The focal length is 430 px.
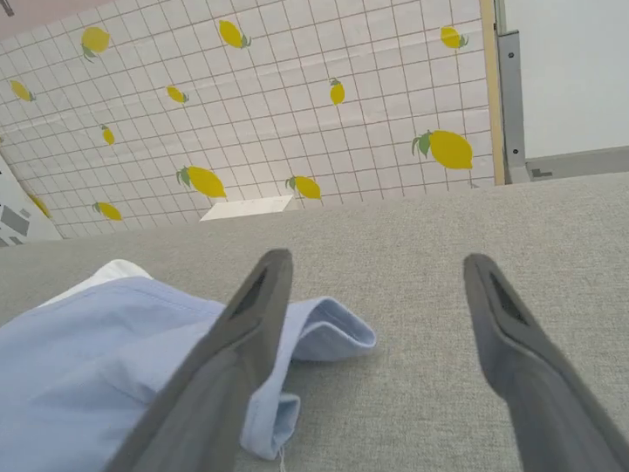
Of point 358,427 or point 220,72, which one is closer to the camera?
point 358,427

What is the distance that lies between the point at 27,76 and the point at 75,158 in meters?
0.215

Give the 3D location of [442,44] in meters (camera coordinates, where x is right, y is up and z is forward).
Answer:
(0.233, 0.348, 0.751)

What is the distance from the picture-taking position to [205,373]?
0.256 feet

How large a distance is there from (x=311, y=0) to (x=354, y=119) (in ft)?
0.766

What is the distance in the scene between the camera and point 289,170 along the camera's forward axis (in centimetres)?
100.3

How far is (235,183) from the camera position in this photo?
3.511 ft

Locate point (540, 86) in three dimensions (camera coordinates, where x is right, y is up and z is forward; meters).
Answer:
(0.505, 0.333, 0.901)

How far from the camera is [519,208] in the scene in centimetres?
33.9

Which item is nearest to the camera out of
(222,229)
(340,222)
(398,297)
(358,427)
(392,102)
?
(358,427)

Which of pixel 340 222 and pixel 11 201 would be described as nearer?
pixel 340 222

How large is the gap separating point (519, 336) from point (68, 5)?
1119 millimetres

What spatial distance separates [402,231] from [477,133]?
0.562 metres

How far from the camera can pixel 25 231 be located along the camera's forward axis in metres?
1.410

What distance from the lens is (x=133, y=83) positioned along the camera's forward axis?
99.0cm

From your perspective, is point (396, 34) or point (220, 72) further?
point (220, 72)

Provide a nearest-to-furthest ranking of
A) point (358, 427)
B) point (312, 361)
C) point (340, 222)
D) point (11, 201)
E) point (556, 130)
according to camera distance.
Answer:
point (358, 427) < point (312, 361) < point (340, 222) < point (556, 130) < point (11, 201)

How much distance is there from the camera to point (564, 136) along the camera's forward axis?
0.943m

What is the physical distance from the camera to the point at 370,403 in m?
0.222

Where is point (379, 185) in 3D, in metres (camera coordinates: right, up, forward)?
(0.149, 0.113, 0.952)

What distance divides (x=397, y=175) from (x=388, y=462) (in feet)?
2.570

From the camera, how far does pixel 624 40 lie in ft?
2.627

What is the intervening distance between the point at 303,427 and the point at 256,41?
2.622ft
